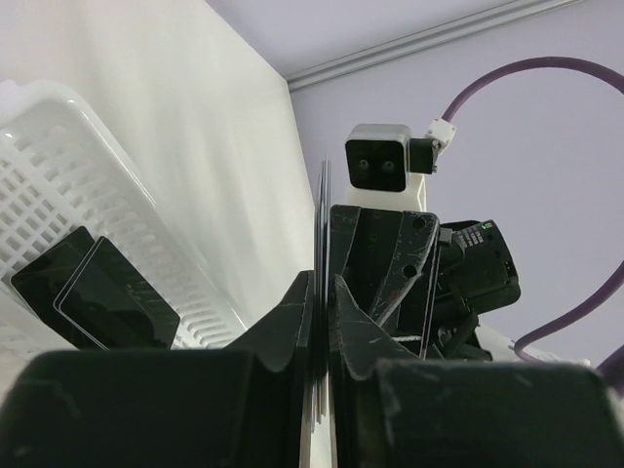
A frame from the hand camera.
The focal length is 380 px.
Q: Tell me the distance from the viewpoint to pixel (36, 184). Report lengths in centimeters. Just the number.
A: 19.5
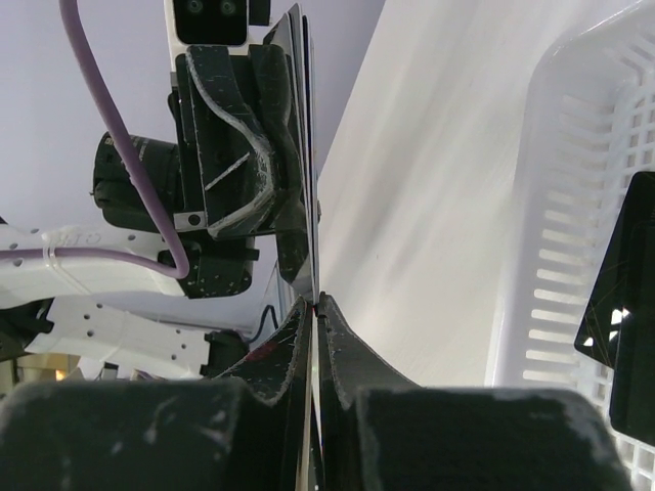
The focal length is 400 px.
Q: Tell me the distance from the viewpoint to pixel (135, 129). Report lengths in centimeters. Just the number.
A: 65.0
